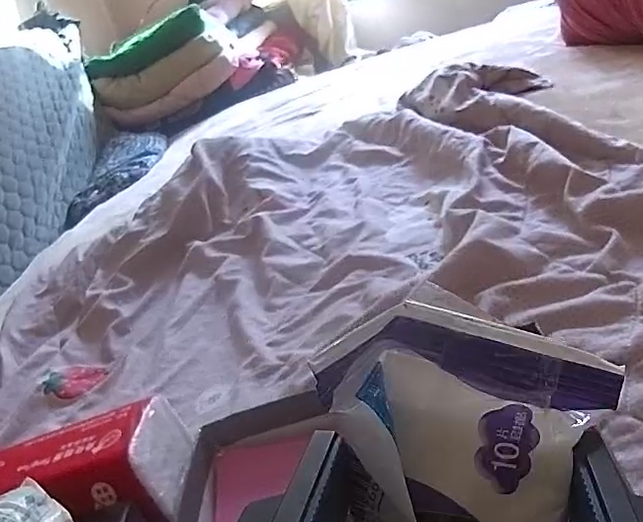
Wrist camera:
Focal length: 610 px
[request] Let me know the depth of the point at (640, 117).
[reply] 0.67 m
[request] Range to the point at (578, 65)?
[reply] 0.96 m
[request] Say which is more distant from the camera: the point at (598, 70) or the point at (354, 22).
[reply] the point at (354, 22)
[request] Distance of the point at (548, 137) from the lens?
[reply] 0.64 m
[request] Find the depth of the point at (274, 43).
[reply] 2.33 m
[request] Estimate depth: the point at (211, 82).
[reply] 1.93 m
